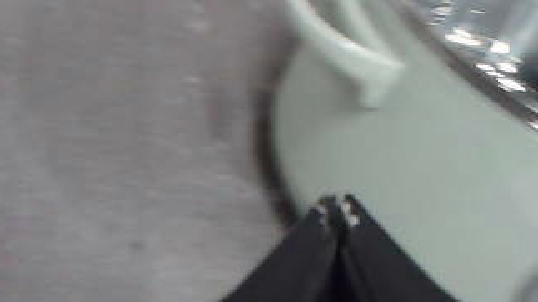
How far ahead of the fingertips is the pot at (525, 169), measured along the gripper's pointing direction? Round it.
Roughly 14 cm.
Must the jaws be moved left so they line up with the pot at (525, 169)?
No
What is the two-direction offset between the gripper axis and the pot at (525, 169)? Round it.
7 cm right, 7 cm down.
